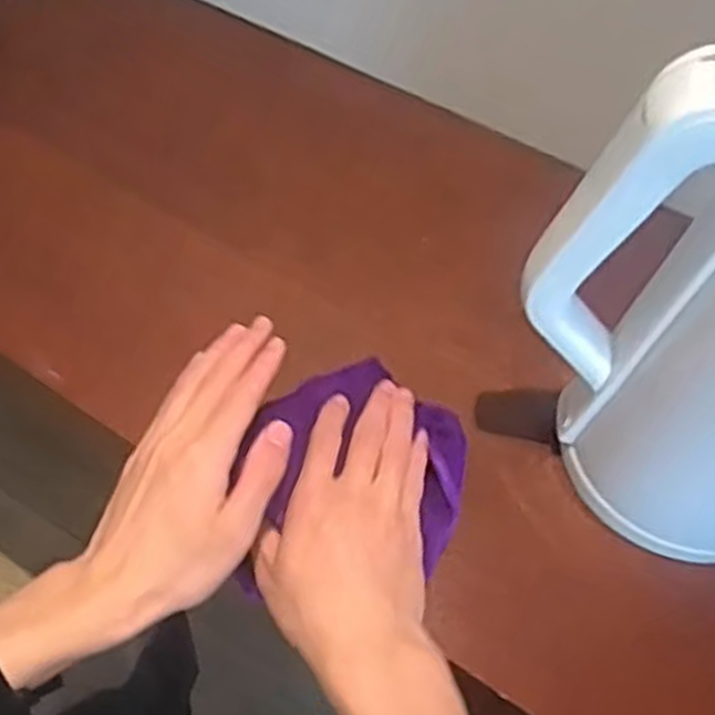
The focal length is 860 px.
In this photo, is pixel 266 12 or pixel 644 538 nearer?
pixel 644 538

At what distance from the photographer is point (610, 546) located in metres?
0.524

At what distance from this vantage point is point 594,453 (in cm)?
53.2

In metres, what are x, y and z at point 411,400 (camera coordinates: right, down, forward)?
(0.030, 0.029, 0.538)

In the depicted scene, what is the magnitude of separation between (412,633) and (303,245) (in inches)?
12.54

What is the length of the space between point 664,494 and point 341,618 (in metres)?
0.212

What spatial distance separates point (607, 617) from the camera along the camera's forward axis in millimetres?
504

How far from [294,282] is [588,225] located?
0.842ft

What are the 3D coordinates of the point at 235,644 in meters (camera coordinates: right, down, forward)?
(-0.159, 0.380, 1.085)

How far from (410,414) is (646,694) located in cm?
20.5

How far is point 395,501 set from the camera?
0.480 meters

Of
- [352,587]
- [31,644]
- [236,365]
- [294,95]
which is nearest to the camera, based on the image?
[31,644]

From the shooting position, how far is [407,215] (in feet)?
2.152

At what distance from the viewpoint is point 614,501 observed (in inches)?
20.97

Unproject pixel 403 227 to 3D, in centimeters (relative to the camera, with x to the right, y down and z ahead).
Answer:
(2.7, -8.6, 64.8)

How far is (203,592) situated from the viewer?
419mm

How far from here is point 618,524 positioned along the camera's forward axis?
1.750 feet

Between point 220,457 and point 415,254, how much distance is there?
0.850 ft

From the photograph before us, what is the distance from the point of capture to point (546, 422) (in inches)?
22.10

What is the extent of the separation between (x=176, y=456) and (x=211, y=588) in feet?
0.228

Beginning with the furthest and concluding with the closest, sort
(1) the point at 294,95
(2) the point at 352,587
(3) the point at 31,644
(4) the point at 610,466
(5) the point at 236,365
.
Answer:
(1) the point at 294,95 > (4) the point at 610,466 > (5) the point at 236,365 > (2) the point at 352,587 > (3) the point at 31,644

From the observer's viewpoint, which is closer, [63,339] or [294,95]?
[63,339]
